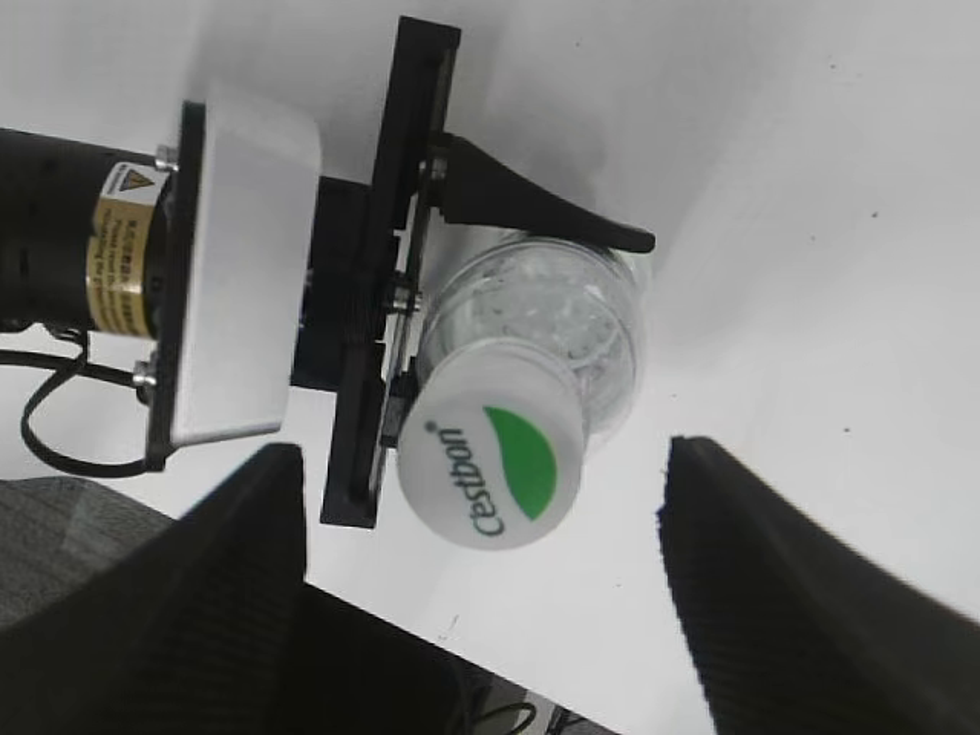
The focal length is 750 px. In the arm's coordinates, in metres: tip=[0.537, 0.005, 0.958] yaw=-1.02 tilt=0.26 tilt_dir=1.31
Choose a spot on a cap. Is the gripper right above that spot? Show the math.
Cap: pixel (493, 461)
Spot straight below the gripper: (492, 480)
Error right in the image ≈ 0.001 m
Error up in the image ≈ 0.003 m
Image right, in the arm's axes = (cos(yaw), sin(yaw)) = (cos(-1.02), sin(-1.02)) = (0.523, -0.852)
Image up, in the arm's axes = (-sin(yaw), cos(yaw)) = (0.852, 0.523)
Move = error right * image right + error up * image up = 0.001 * (0.523, -0.852) + 0.003 * (0.852, 0.523) = (0.003, 0.001) m
Goal = tip + move = (0.537, 0.005) + (0.003, 0.001) = (0.540, 0.006) m
Distance to move = sqrt(0.003^2 + 0.001^2) = 0.003 m
Lined up (within 0.02 m)? 0.003 < 0.02, so yes
